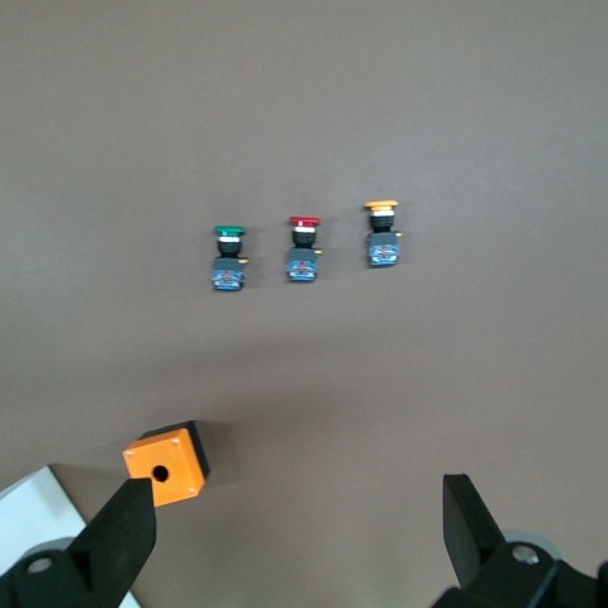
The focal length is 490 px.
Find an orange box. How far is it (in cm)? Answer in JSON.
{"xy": [166, 456], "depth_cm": 59.0}
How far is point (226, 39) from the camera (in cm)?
59.2
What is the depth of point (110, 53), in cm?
59.7
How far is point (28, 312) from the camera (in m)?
0.638
